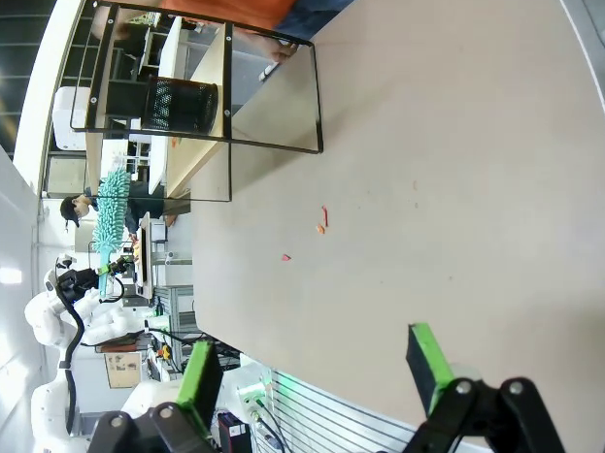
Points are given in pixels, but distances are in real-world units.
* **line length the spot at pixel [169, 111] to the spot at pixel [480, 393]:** 19.6 inches
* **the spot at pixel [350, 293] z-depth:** 18.6 inches
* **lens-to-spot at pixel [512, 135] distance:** 10.8 inches
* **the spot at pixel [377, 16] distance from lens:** 16.5 inches
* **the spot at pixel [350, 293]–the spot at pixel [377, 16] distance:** 15.4 inches
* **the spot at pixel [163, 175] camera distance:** 74.1 inches
